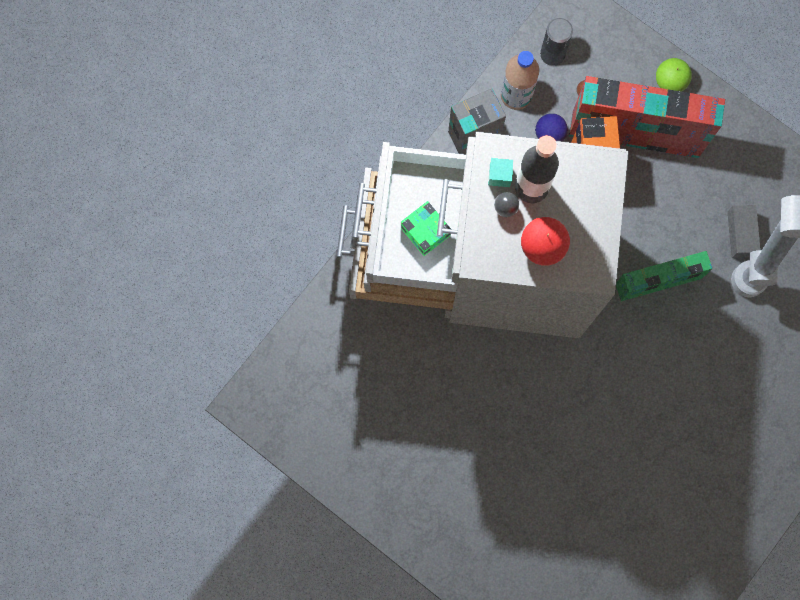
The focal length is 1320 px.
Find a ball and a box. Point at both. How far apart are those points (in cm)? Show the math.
Ball: at (552, 127), depth ≈ 267.6 cm
Box: at (424, 228), depth ≈ 238.3 cm
Offset in the image plane ≈ 34.6 cm
Depth offset = 267.6 - 238.3 = 29.3 cm
Distance = √(offset in the image plane² + depth offset²) = √(34.6² + 29.3²) = 45.3 cm
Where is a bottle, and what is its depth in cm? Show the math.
Location: (519, 81)
Edges: (504, 76), (535, 83)
Apparent span = √((535 - 504)² + (83 - 76)²) = 32 px
Actual span ≈ 6.3 cm
Depth = focal length × actual span / apparent span = 1320 × 6.3 / 32 = 259.9 cm
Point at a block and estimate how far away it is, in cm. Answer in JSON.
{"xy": [500, 172], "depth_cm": 223.6}
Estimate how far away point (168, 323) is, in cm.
359.0
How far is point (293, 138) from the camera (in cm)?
369.4
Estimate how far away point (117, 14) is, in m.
3.766
